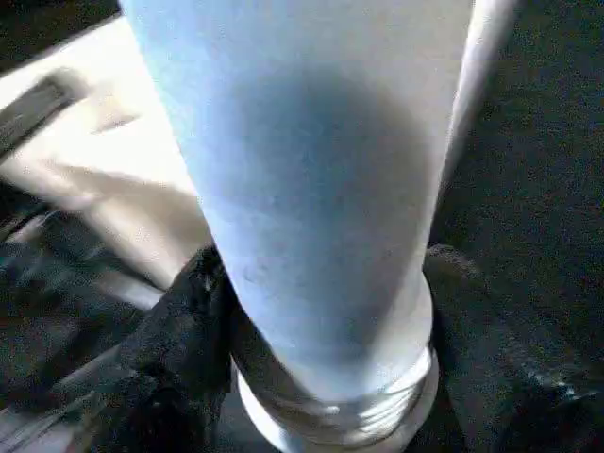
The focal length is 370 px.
Question: Find the depth of the surface at (18,403). (Unit: millimeters) Use a full sentence.
Answer: The surface at (18,403) sits 137 millimeters from the camera.

Question: Which is farther from the spot the photo was taken from, the surface at (353,383) or the surface at (444,243)? Use a full sentence.
Answer: Between the surface at (353,383) and the surface at (444,243), the more distant from the lens is the surface at (444,243).

Question: Which is farther away in this picture, the surface at (475,258) or the surface at (479,376)? Use a full sentence.
Answer: Between the surface at (479,376) and the surface at (475,258), the one that lies farther from the camera is the surface at (475,258).

Question: i need the depth for the surface at (157,367)
(Unit: millimeters) Use a full sentence.
Answer: The surface at (157,367) sits 62 millimeters from the camera.

Question: Estimate the distance between the camera and the surface at (322,166). (Unit: millimeters) Use a full sentence.
Answer: The range from the camera to the surface at (322,166) is 47 millimeters.

Question: From the surface at (157,367), how far is the surface at (353,383) (millimeters)? Use a full sentence.
Answer: The estimated distance from the surface at (353,383) to the surface at (157,367) is 42 millimeters.

